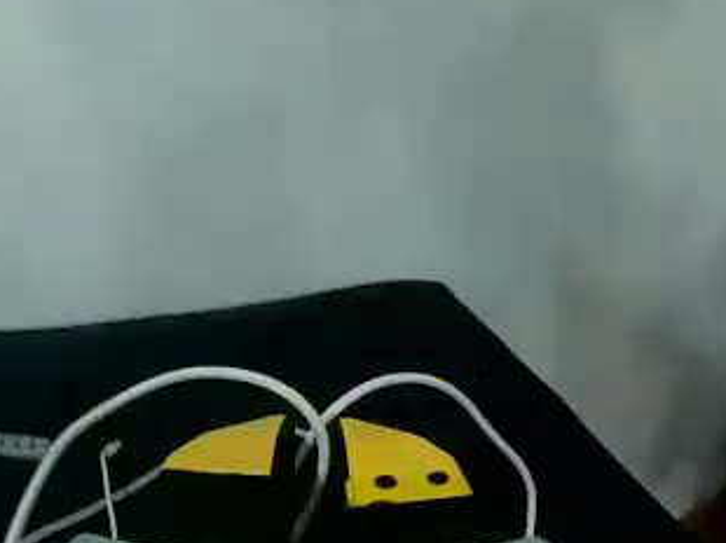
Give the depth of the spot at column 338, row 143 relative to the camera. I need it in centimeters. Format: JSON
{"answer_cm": 59.0}
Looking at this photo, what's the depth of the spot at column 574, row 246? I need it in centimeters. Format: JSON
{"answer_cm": 66.7}
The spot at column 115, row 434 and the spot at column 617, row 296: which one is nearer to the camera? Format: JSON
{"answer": "spot at column 115, row 434"}
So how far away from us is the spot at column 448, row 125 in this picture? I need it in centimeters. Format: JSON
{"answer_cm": 59.8}
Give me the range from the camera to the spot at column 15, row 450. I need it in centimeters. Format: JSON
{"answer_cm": 30.0}
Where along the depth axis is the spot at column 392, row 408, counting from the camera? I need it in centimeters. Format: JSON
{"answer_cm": 36.0}
